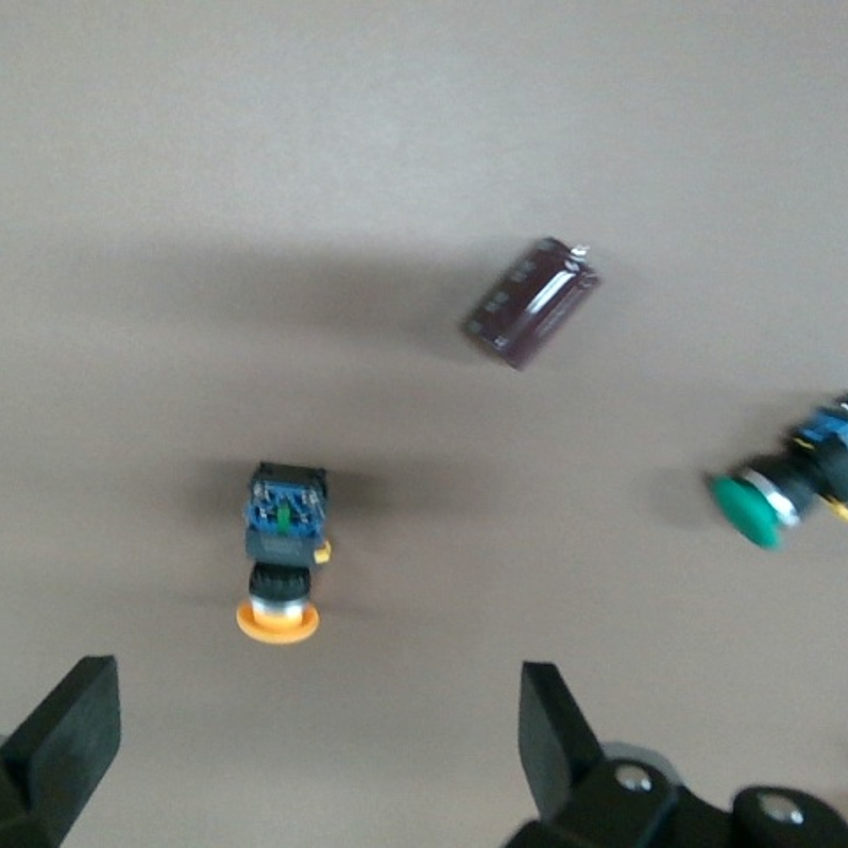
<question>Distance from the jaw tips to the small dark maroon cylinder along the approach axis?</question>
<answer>12.8cm</answer>
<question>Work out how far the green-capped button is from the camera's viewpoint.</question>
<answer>30.4cm</answer>
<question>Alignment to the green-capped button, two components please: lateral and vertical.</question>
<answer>20.8cm to the right; 2.5cm up</answer>
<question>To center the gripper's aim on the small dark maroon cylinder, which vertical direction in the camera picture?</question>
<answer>Up</answer>
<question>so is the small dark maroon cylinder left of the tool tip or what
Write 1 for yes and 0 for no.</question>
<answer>0</answer>
